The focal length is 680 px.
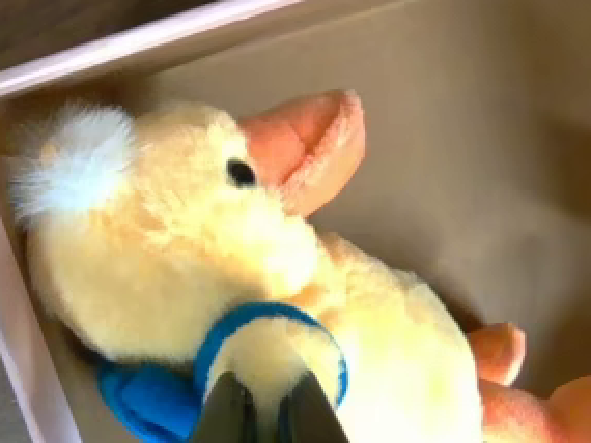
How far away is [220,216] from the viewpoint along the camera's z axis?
0.11 metres

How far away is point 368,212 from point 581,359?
82 millimetres

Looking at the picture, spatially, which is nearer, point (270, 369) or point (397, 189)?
point (270, 369)

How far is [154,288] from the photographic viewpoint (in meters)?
0.11

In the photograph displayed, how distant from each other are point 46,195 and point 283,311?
4.5cm

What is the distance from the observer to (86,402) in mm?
122

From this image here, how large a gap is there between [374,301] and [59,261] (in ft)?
0.20

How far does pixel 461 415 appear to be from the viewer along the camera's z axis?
14.5cm

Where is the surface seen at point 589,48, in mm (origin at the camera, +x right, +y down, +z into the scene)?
(86, -51, 196)

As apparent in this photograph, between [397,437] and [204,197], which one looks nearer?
[204,197]

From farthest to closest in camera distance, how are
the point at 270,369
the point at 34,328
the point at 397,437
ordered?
the point at 397,437 > the point at 34,328 > the point at 270,369

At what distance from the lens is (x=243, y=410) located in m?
0.08

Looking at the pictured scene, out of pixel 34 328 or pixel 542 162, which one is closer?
pixel 34 328

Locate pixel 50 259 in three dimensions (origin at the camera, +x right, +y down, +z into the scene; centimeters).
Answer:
(-4.2, 0.6, 11.5)

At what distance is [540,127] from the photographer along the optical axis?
20.2cm

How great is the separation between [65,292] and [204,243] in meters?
0.03

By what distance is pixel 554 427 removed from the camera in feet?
0.53

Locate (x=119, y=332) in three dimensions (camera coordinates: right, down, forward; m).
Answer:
(-0.030, 0.019, 0.115)

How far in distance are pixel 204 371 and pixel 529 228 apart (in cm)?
13.5

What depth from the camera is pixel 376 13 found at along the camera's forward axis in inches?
7.63

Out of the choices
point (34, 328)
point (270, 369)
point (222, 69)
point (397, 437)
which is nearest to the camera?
point (270, 369)

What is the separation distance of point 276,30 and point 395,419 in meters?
0.11

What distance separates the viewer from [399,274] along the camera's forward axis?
0.15m
